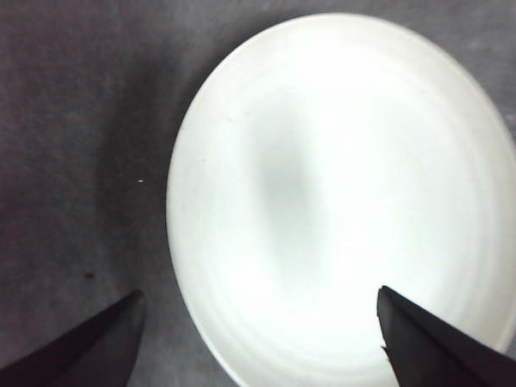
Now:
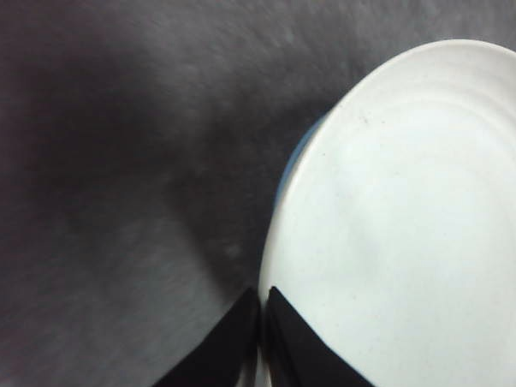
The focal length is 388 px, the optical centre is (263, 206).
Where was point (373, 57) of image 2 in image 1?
out of view
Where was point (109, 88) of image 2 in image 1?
out of view
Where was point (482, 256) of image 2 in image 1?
out of view
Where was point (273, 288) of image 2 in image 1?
on the gripper
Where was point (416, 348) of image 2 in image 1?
out of view
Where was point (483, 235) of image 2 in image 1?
out of view
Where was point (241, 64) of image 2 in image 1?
out of view
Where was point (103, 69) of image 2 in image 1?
out of view
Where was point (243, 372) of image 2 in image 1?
on the gripper
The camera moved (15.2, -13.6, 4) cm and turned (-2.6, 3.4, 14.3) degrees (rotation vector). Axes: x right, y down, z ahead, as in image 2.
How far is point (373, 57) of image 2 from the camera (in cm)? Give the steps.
Same point in image 1: out of view, so can't triangulate
Estimated depth ≈ 28.9 cm
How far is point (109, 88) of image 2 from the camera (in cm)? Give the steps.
Same point in image 1: out of view, so can't triangulate
Estimated depth ≈ 22.2 cm
